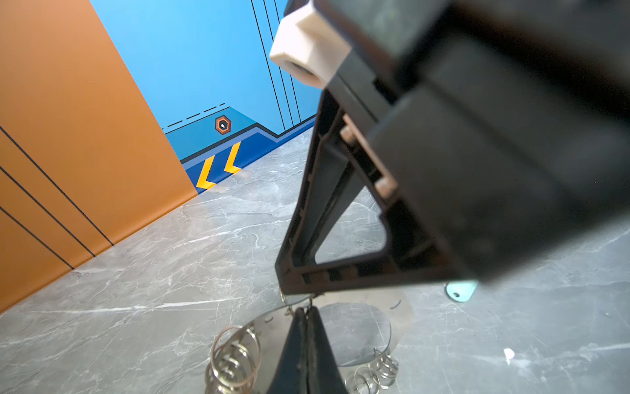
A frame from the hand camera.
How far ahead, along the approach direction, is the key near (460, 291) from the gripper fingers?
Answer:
113 mm.
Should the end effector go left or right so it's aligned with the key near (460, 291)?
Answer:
I'd say right.
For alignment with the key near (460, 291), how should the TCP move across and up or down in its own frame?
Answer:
Move 171 mm right and 117 mm down.
